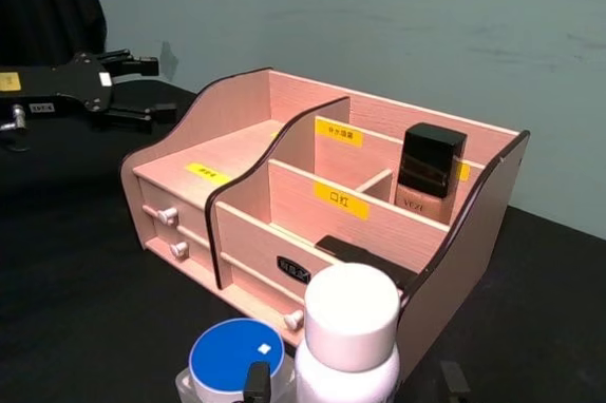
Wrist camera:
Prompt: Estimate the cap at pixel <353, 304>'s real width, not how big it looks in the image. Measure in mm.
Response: 33 mm or so.

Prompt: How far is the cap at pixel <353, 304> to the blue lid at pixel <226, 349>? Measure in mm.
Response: Looks like 121 mm.

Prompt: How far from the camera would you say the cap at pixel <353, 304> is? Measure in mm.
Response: About 150 mm.

